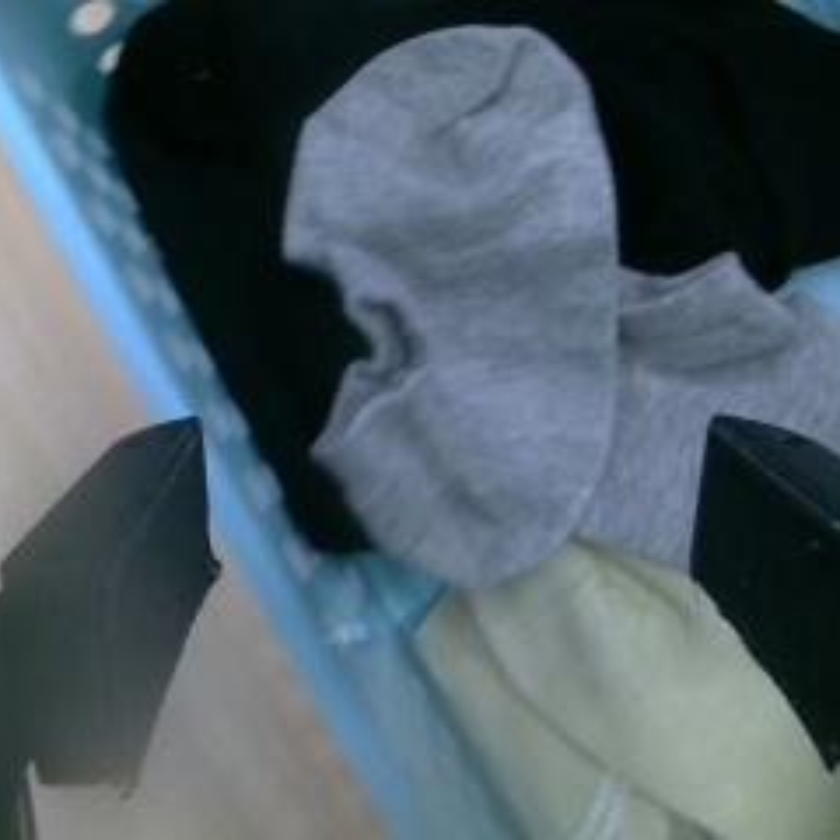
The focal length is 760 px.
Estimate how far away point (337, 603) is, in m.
0.15
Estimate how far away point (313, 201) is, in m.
0.19
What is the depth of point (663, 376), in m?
0.19
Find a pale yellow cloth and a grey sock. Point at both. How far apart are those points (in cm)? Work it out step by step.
Pale yellow cloth: at (624, 715), depth: about 18.9 cm
Grey sock: at (449, 201), depth: about 18.1 cm
Difference in the image plane: about 13.4 cm
Depth difference = 18.9 - 18.1 = 0.8 cm
Distance = sqrt(difference in the image plane^2 + depth difference^2) = sqrt(13.4^2 + 0.8^2) = 13.4 cm
